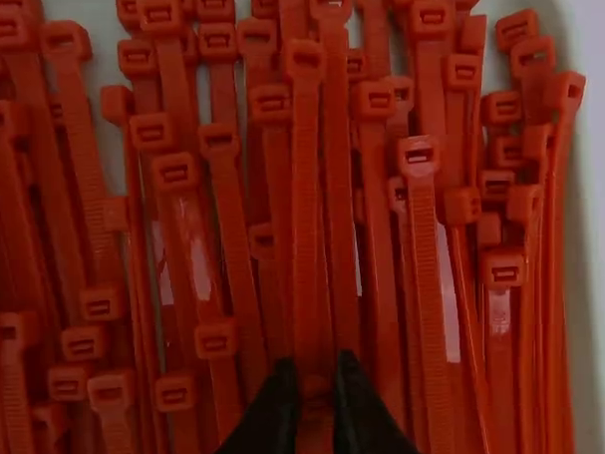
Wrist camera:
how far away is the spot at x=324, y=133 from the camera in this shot approx. 9.1 centimeters
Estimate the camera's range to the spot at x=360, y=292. approx. 9.5 centimeters
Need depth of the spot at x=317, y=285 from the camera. approx. 9.0 centimeters
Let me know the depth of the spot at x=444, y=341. approx. 9.3 centimeters
